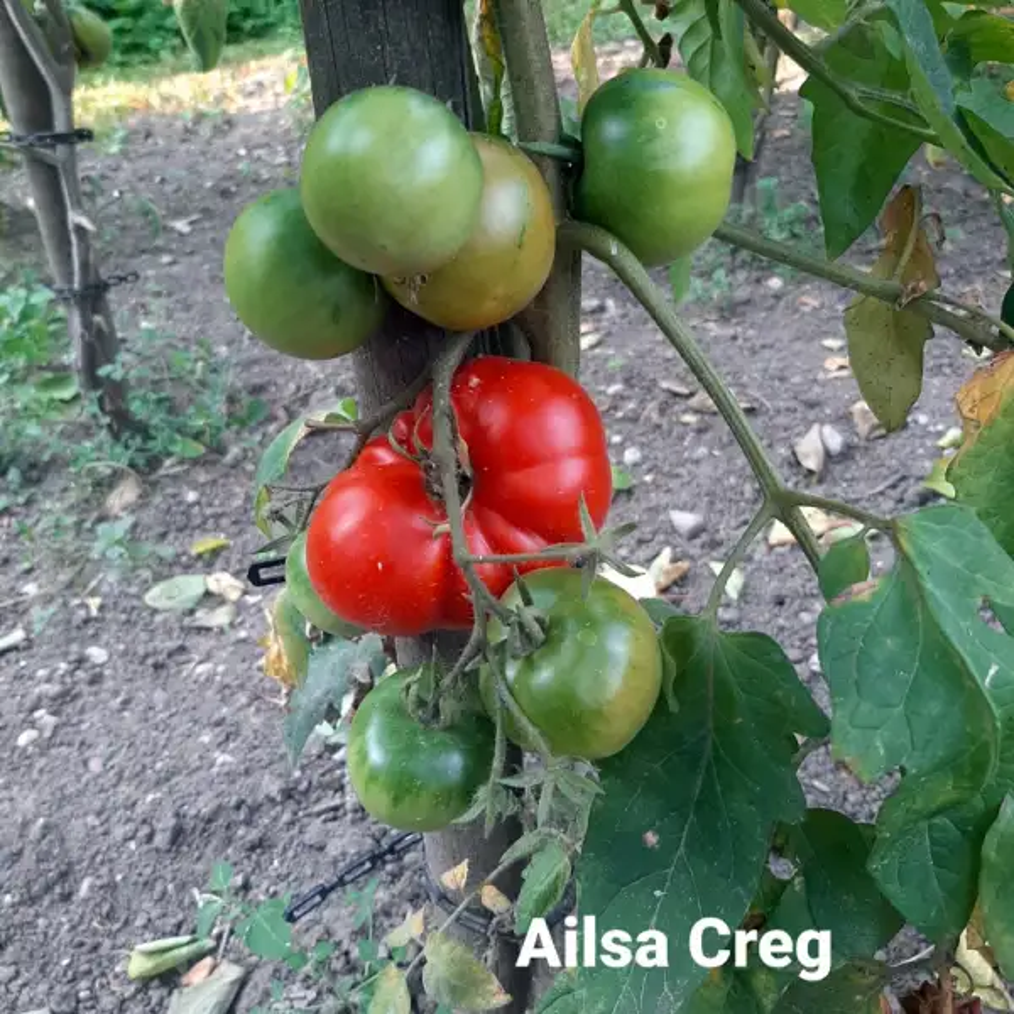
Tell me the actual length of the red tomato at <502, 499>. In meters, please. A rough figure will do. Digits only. 0.10
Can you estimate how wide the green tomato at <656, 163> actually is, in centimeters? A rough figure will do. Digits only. 6
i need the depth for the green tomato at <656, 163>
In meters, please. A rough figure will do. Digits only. 0.49
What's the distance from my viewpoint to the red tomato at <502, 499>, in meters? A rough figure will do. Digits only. 0.52
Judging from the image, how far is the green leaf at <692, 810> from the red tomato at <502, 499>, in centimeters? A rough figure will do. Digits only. 12
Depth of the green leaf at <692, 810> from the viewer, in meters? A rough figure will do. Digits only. 0.53
